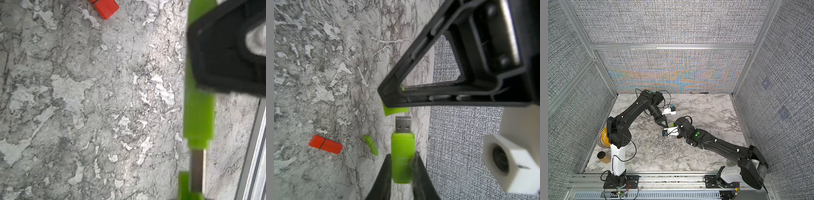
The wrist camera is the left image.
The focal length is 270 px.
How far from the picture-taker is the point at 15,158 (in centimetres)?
23.7

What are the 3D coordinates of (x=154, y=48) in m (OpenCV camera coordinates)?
(0.022, -0.048, 0.261)

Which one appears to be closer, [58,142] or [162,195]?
[58,142]

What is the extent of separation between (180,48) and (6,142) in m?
0.169

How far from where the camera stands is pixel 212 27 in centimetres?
6.7

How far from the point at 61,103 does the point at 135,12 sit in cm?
10.0

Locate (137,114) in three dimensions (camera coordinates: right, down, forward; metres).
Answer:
(0.007, 0.012, 0.269)

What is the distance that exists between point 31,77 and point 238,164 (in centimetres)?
25.7

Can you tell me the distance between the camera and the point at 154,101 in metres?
0.273

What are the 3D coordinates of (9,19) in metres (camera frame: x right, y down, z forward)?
(-0.089, -0.057, 0.213)

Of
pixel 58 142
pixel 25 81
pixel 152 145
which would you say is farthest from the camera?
pixel 152 145

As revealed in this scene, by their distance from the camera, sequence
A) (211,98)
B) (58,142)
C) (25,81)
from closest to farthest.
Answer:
(211,98), (25,81), (58,142)

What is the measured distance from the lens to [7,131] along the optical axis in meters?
0.230

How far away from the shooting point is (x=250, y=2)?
0.063 meters

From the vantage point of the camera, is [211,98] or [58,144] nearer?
[211,98]

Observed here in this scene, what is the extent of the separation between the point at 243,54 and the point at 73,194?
22.7 cm

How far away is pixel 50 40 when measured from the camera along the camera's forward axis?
0.743 ft

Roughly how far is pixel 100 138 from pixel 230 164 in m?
0.171

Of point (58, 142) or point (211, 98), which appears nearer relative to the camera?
point (211, 98)

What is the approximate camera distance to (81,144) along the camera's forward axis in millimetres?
254

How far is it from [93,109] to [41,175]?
6.2 cm

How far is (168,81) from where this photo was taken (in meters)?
0.274

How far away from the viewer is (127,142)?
271 mm
